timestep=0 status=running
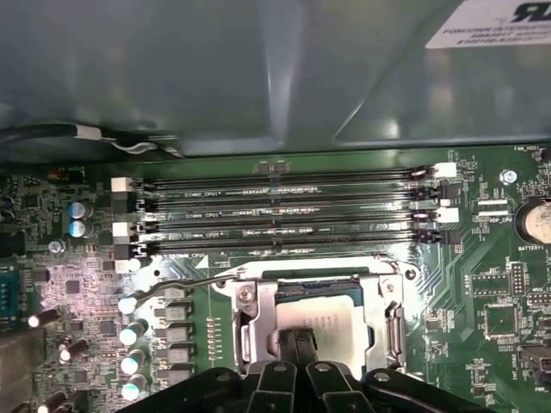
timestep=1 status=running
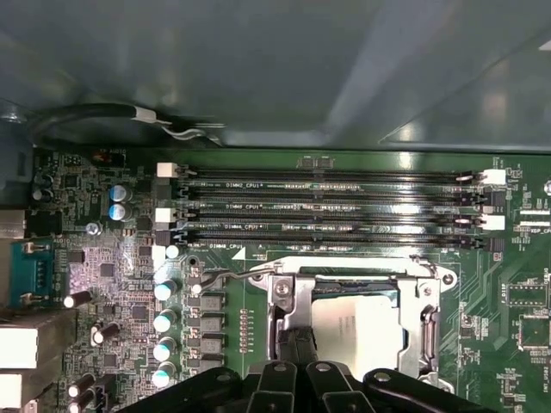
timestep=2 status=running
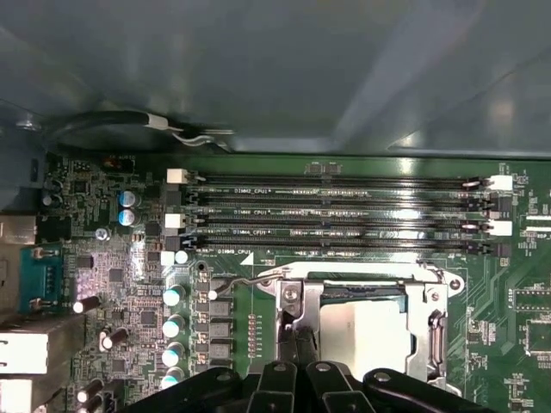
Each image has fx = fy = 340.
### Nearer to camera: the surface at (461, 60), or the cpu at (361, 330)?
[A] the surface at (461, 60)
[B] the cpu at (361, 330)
[A] the surface at (461, 60)

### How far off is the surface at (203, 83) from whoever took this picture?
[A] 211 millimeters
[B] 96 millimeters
[B] 96 millimeters

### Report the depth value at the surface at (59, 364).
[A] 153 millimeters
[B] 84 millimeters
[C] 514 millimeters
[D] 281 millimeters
[A] 153 millimeters

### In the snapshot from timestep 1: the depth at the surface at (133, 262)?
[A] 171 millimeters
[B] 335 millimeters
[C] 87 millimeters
[A] 171 millimeters

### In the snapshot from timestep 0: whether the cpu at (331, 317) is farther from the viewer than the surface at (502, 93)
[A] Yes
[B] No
[A] Yes

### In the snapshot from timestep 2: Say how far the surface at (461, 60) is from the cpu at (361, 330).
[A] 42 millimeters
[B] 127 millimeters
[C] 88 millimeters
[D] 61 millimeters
[B] 127 millimeters

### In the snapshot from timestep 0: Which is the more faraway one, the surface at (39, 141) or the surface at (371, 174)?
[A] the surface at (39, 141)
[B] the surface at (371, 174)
[B] the surface at (371, 174)

